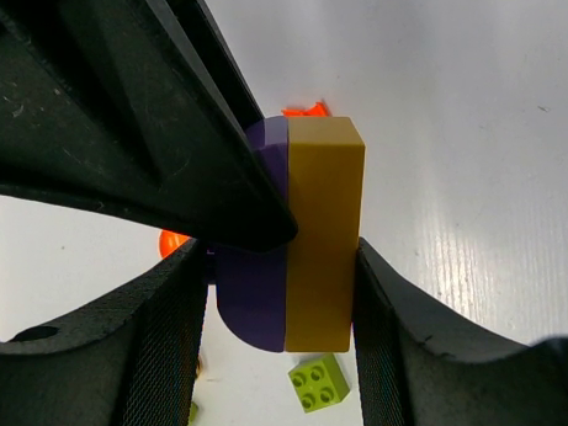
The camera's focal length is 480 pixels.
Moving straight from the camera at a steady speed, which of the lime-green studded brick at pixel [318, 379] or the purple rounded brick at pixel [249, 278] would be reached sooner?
the purple rounded brick

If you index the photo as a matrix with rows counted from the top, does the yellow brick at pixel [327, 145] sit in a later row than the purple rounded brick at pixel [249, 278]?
no

